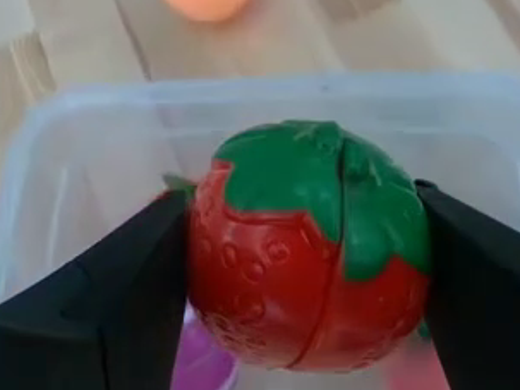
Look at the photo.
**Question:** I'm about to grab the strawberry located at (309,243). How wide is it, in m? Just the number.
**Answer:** 0.038

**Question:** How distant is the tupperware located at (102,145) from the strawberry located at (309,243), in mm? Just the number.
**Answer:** 136

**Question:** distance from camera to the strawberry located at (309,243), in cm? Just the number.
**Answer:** 8.0

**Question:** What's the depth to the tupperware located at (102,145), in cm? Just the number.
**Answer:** 20.1

